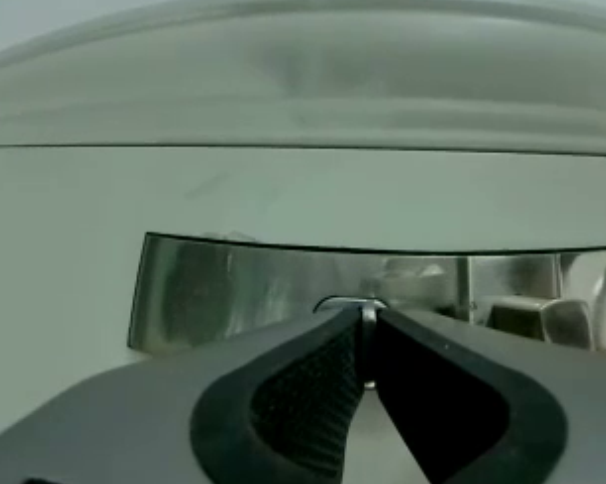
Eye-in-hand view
Give the depth of the white door seen at 385,195 relative to the camera. Measure in centimeters. Tell me briefly. Depth: 15.8cm.
Less than 20cm between the lens and the shiny metal lock plate seen at 228,292? True or false? True
Work out how far the spot at pixel 383,239 is from the camera's viewpoint. Measure in centimeters. Tell me briefly. About 15.4cm from the camera.
What is the depth value of the spot at pixel 337,153, in centimeters? Tell me briefly. Estimated at 16.7cm.
Quick check: how far is the shiny metal lock plate seen at 228,292 from the white door seen at 385,195, in centimeters? Tell me briefly. Around 10.0cm, point to point.
What's the range from the camera to the spot at pixel 446,64, in centimeters? Tell me briefly. About 14.4cm from the camera.
